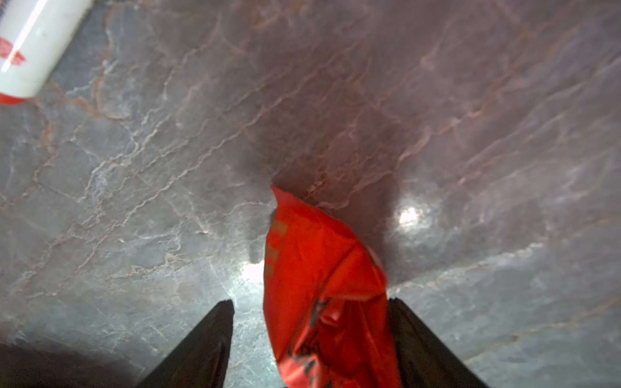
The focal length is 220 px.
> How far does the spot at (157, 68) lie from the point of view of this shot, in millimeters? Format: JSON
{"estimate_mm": 80}
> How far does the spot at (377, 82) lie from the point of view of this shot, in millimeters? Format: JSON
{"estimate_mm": 74}
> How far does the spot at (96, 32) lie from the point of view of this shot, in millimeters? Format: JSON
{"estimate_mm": 77}
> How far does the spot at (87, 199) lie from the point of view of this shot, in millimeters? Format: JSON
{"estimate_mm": 105}
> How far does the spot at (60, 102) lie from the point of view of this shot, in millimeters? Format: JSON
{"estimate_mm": 88}
